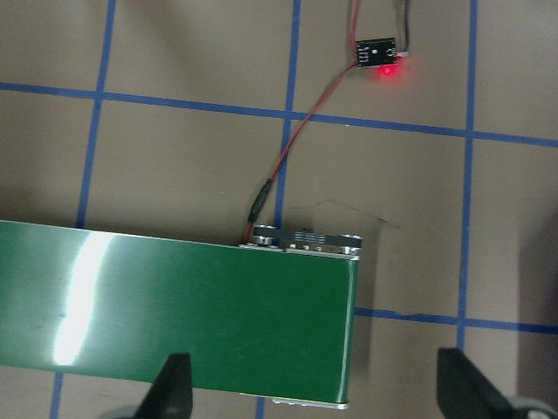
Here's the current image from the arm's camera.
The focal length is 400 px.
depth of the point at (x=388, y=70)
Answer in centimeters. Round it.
approximately 52 cm
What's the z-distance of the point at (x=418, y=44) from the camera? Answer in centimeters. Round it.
approximately 53 cm
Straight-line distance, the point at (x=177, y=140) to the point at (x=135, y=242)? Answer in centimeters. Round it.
approximately 14 cm
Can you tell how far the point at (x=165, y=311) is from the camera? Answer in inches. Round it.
approximately 17 in
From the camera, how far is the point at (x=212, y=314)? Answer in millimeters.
approximately 429 mm
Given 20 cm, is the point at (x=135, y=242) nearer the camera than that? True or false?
false
